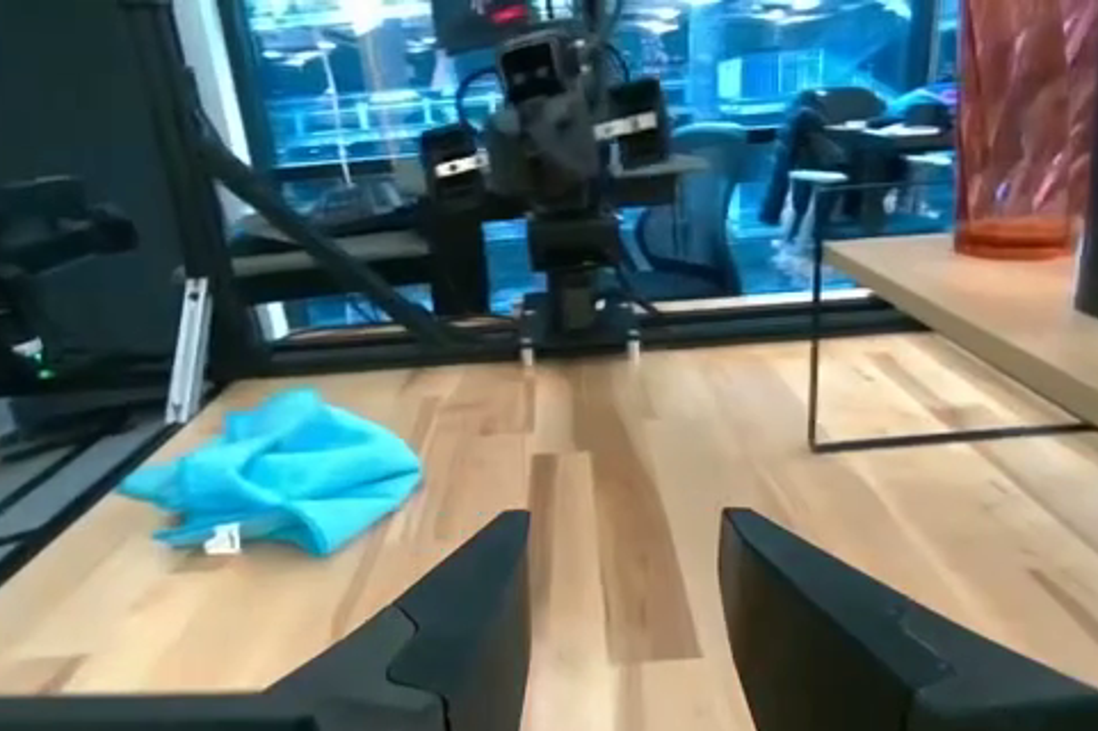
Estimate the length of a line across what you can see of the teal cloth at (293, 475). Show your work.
Real size: about 14.4 cm
Opposite edges: (179, 545), (376, 425)
Apparent size = sqrt((376 - 179)^2 + (545 - 425)^2) = 231 px
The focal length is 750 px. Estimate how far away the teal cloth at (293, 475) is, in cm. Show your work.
Depth = focal length * real size / apparent size = 750 * 14.4 / 231 = 46.8 cm
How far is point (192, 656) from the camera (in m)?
0.373
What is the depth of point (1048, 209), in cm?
39.0
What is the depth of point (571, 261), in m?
0.743
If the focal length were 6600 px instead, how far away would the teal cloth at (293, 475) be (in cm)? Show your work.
Depth = focal length * real size / apparent size = 6600 * 14.4 / 231 = 411.4 cm
